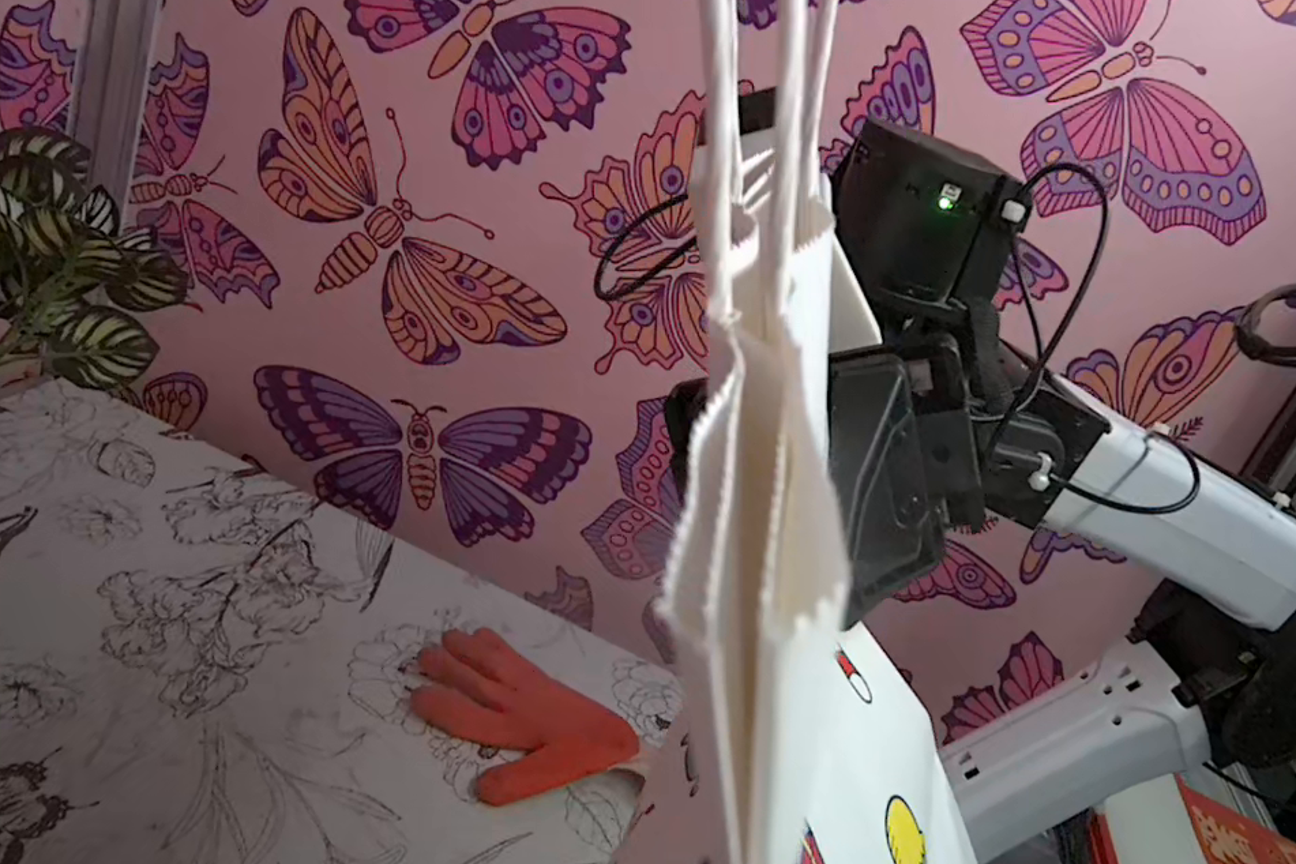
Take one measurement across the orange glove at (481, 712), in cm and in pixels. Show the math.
True span ≈ 14.4 cm
Edge pixels: (420, 671), (581, 779)
Span in pixels = √((581 − 420)² + (779 − 671)²) = 194 px
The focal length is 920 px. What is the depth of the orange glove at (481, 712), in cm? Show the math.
Distance = focal length × true span / span in pixels = 920 × 14.4 / 194 = 68.3 cm
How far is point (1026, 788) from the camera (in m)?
0.51
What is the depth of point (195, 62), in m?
0.77
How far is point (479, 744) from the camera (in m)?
0.66
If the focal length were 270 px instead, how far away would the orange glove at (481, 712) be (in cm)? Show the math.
Distance = focal length × true span / span in pixels = 270 × 14.4 / 194 = 20.0 cm
